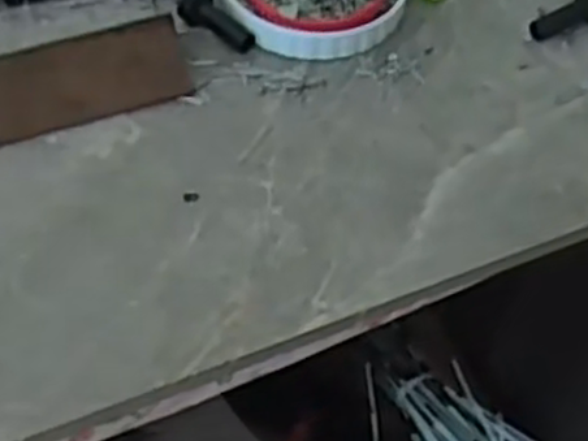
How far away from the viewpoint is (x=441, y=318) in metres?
1.212

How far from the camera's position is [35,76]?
417 millimetres

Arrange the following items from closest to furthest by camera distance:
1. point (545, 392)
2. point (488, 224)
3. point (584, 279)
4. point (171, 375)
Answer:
point (171, 375)
point (488, 224)
point (584, 279)
point (545, 392)

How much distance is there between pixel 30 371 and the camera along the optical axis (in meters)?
0.351

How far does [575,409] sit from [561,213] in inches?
26.86

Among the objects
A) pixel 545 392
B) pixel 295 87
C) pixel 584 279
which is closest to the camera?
pixel 295 87

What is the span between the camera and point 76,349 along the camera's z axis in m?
0.357

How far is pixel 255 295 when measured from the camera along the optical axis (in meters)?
0.375

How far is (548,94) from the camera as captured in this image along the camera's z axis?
1.489 ft

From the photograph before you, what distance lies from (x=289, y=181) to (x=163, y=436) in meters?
0.738

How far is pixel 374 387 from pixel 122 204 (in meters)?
0.844

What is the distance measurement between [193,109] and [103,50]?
47 millimetres

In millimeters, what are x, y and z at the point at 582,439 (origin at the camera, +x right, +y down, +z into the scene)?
(301, 228, 1033)

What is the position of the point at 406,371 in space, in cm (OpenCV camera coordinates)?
(13.9, 18.6, 121.3)

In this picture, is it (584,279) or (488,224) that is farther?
(584,279)

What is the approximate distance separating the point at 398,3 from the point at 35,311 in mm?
226

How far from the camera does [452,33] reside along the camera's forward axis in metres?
0.476

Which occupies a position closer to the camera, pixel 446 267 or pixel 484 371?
pixel 446 267

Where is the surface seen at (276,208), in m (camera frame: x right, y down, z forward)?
(-0.007, -0.005, 0.402)

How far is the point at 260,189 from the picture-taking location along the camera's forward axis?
1.340ft

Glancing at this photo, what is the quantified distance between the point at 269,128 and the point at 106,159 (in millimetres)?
72

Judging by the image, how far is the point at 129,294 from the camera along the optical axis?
37.2cm

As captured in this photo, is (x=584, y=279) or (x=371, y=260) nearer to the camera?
(x=371, y=260)
